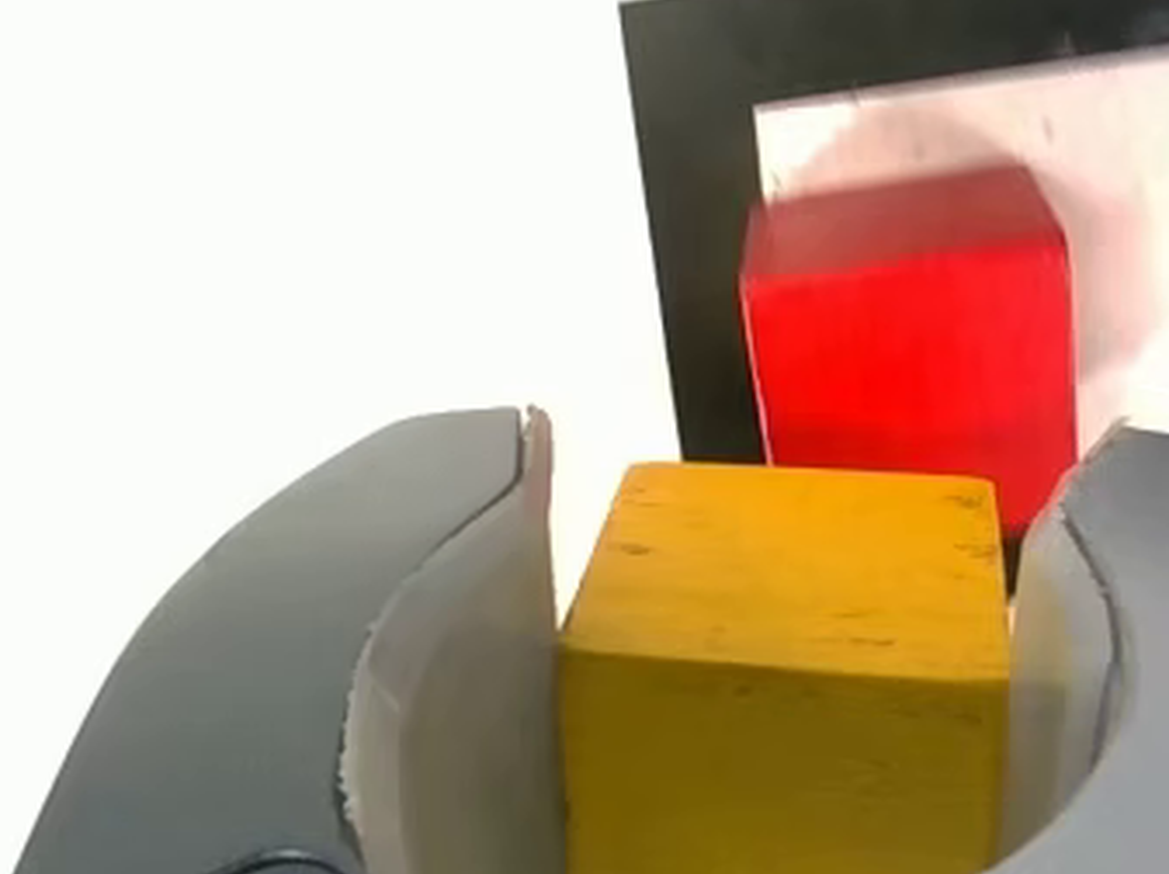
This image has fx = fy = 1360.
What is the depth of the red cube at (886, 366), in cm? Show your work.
Actual size: about 4.0 cm
Opposite edges: (757, 385), (1073, 339)
Apparent size = sqrt((1073 - 757)^2 + (385 - 339)^2) = 319 px
Depth = focal length * actual size / apparent size = 1360 * 4.0 / 319 = 17.1 cm
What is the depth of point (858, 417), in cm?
18.0
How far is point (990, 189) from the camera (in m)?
0.19
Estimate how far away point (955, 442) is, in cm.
17.9
